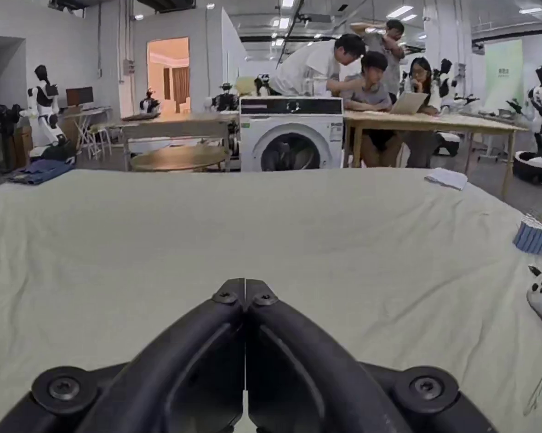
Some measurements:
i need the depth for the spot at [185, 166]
approximately 1.566 meters
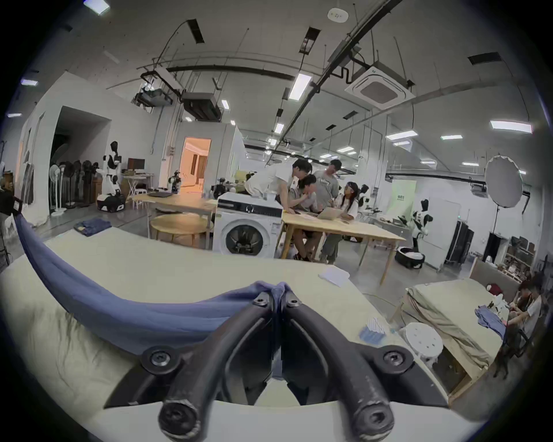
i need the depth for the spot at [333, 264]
approximately 2.306 meters
